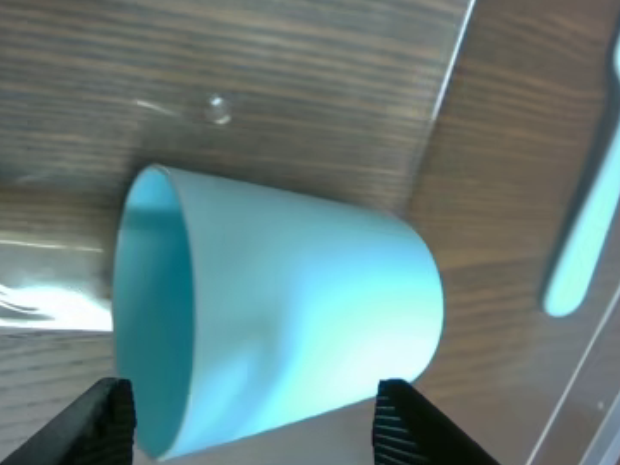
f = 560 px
The depth of the light-blue cup at (282, 313) is 13cm.
The spot at (524, 460) is farther from the camera than the spot at (328, 222) by 17cm.
In this photo, of the spot at (591, 7) and the spot at (105, 35), the more distant one is the spot at (591, 7).
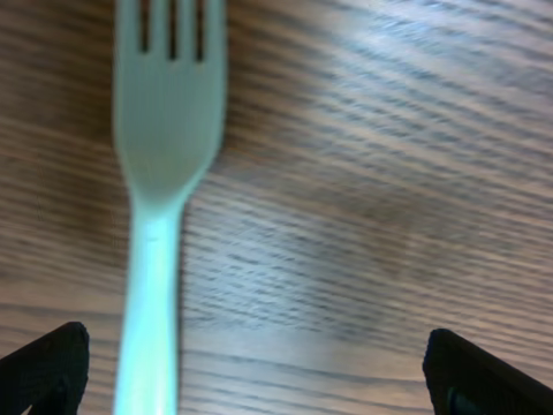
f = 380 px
The depth of the spot at (441, 318) is 12cm.
In this photo, of the spot at (25, 376) and the light-blue fork at (157, 173), the more distant one is the light-blue fork at (157, 173).
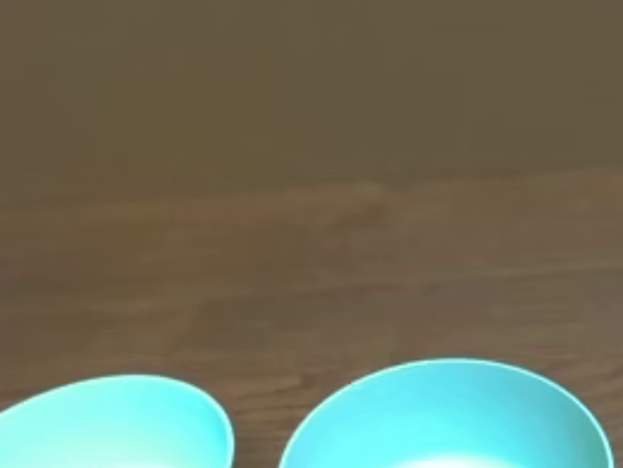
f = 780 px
The depth of the plain tan cardboard wall at (378, 15) is 56cm.
In this photo, of the spot at (428, 356) and the spot at (509, 180), the more distant one is the spot at (509, 180).
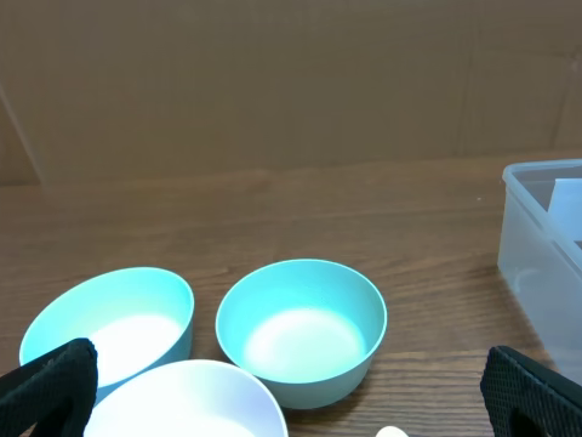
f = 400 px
The depth of the flat cardboard wall at (267, 84) is 55cm.
In this photo, of the spot at (60, 335) and the spot at (394, 163), the more distant one is the spot at (394, 163).
